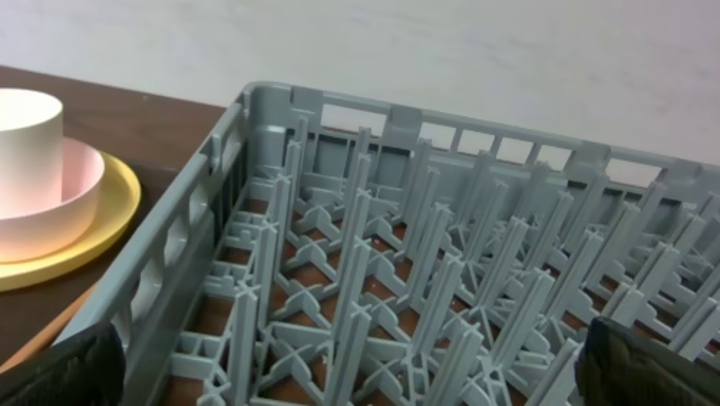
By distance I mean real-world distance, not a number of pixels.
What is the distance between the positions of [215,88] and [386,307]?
1.292 ft

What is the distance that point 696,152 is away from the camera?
1.980ft

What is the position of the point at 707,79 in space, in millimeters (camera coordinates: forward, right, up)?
(555, 410, 146)

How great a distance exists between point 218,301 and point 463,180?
10.09 inches

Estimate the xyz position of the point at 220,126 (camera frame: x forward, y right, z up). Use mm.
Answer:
(332, -101, 55)

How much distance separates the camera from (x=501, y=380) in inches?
11.64

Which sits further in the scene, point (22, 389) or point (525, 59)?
point (525, 59)

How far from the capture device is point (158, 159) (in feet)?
1.527

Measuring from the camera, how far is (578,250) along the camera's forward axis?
340 mm

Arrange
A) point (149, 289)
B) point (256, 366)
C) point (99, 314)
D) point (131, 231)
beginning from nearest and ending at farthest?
point (99, 314) → point (149, 289) → point (256, 366) → point (131, 231)

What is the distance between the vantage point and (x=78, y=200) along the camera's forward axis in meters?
0.312

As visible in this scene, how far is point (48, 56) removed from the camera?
22.41 inches

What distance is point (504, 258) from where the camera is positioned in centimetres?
34.0

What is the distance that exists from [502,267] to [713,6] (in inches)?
16.68

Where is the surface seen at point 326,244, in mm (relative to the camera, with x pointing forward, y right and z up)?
(372, -27, -33)

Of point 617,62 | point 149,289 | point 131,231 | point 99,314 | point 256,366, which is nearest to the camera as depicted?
point 99,314

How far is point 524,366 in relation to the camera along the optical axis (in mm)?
305

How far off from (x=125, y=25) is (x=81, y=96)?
0.337 ft

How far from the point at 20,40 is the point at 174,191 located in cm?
48.5

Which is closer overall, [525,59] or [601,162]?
[601,162]

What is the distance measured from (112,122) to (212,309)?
1.020ft

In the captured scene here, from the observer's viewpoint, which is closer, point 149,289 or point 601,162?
point 149,289

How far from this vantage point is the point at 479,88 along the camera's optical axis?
0.570 meters
